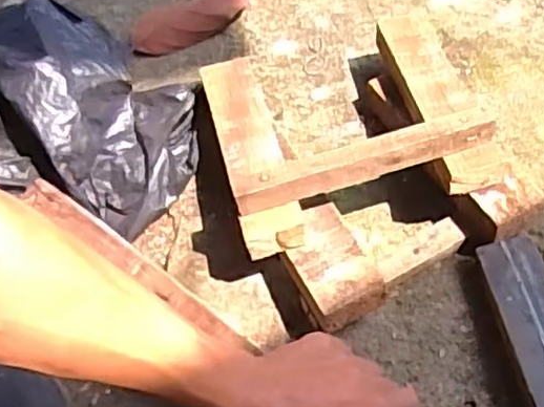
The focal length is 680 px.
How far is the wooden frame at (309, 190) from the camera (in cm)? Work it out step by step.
Edges: (237, 58), (346, 327)
Real span ≈ 28.1 cm
Apparent span = sqrt((346 - 237)^2 + (327 - 58)^2) = 290 px
Distance from the camera = focal length * real span / apparent span = 680 * 28.1 / 290 = 65.9 cm
